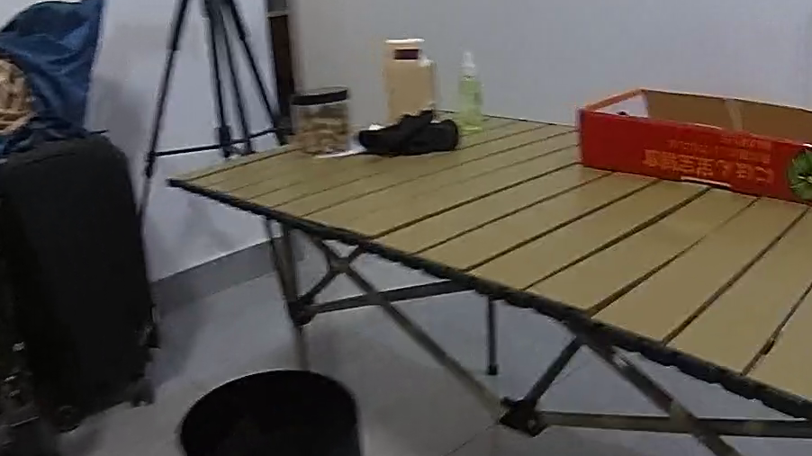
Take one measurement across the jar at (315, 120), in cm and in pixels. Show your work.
True span ≈ 8.1 cm
Edge pixels: (295, 121), (350, 120)
Span in pixels = √((350 - 295)² + (121 - 120)²) = 55 px
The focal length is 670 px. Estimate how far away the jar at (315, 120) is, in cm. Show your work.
Depth = focal length · true span / span in pixels = 670 · 8.1 / 55 = 98.7 cm
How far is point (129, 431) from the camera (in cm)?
119.7
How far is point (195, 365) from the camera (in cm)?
141.8
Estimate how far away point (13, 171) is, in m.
0.997
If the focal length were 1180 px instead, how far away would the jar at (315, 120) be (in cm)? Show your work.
Depth = focal length · true span / span in pixels = 1180 · 8.1 / 55 = 173.8 cm
